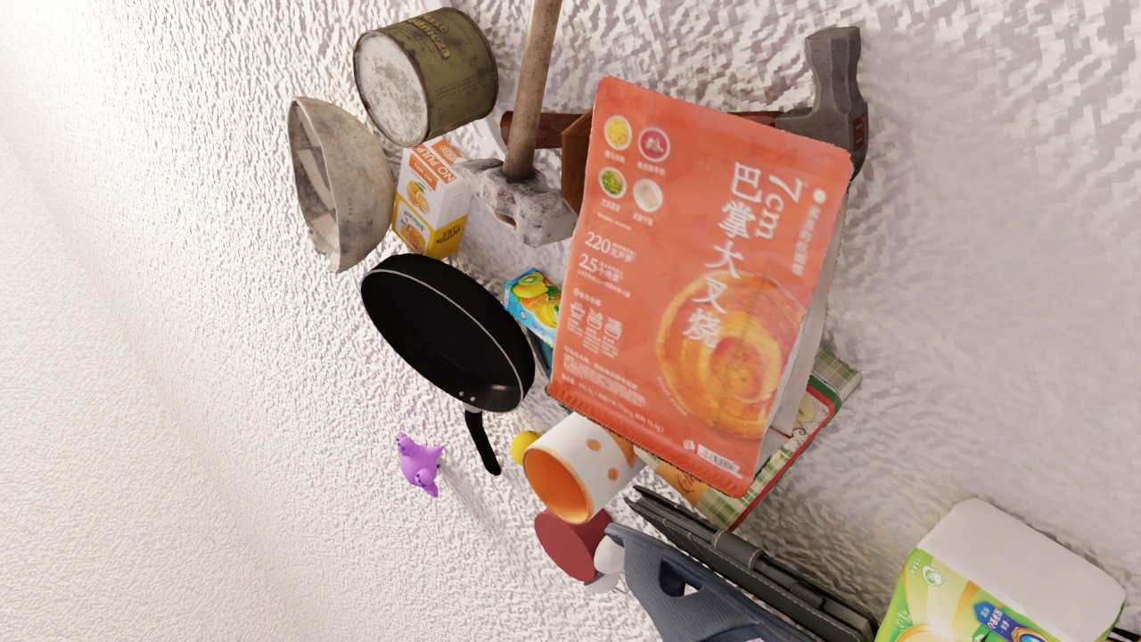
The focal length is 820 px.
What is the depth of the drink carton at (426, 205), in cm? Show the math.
Edges: (443, 136), (422, 254)
True span ≈ 11.4 cm
Span in the image = √((443 − 422)² + (254 − 136)²) = 120 px
Distance from the camera = focal length × true span ÷ span in the image = 820 × 11.4 ÷ 120 = 77.9 cm
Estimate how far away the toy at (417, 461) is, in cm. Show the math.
Edges: (400, 434), (436, 496)
True span ≈ 9.9 cm
Span in the image = √((436 − 400)² + (496 − 434)²) = 72 px
Distance from the camera = focal length × true span ÷ span in the image = 820 × 9.9 ÷ 72 = 112.8 cm
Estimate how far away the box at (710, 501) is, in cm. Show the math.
Edges: (826, 347), (688, 502)
True span ≈ 15.9 cm
Span in the image = √((826 − 688)² + (502 − 347)²) = 208 px
Distance from the camera = focal length × true span ÷ span in the image = 820 × 15.9 ÷ 208 = 62.7 cm
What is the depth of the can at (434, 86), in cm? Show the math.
Edges: (362, 102), (489, 47)
True span ≈ 10.8 cm
Span in the image = √((489 − 362)² + (102 − 47)²) = 138 px
Distance from the camera = focal length × true span ÷ span in the image = 820 × 10.8 ÷ 138 = 64.2 cm
